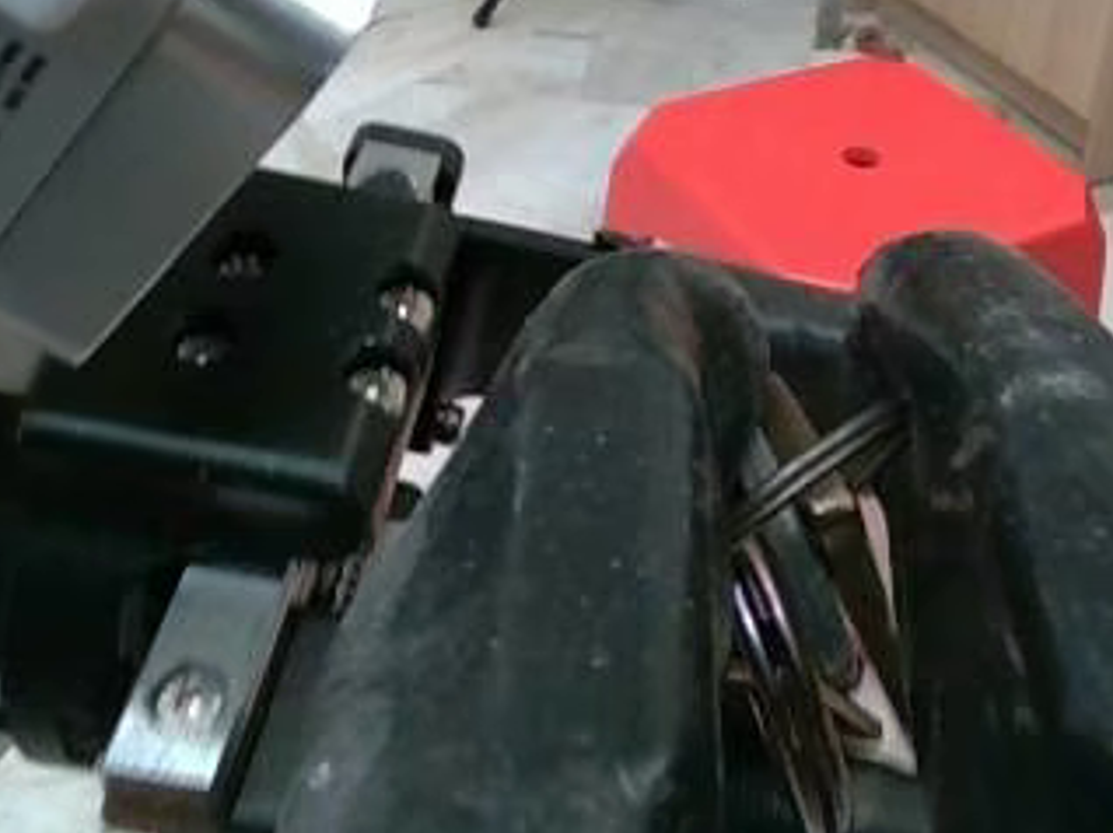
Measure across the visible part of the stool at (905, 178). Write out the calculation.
Actual size ≈ 31.0 cm
Edge pixels: (619, 155), (1087, 193)
Size in pixels = sqrt((1087 - 619)^2 + (193 - 155)^2) = 470 px
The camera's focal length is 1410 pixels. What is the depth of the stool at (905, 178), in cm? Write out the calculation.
Depth = focal length * actual size / size in pixels = 1410 * 31.0 / 470 = 93.0 cm
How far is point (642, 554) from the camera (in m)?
0.061
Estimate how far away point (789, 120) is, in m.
0.958
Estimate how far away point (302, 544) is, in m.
0.118
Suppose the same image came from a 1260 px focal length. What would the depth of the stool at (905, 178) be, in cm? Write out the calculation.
Depth = focal length * actual size / size in pixels = 1260 * 31.0 / 470 = 83.1 cm
